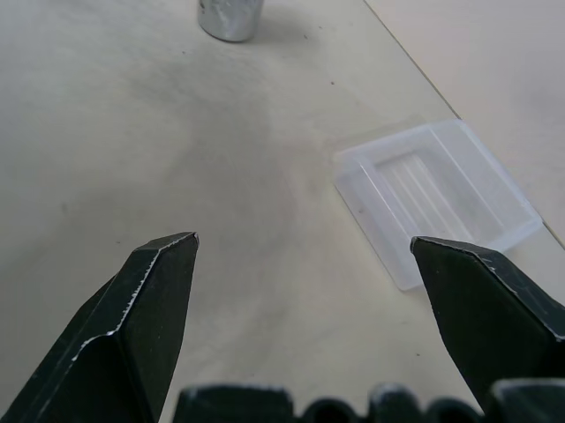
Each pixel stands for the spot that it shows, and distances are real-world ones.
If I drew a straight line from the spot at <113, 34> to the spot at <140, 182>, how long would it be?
13.2 cm
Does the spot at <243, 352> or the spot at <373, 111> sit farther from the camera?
the spot at <373, 111>
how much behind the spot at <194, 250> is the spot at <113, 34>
16.0 cm
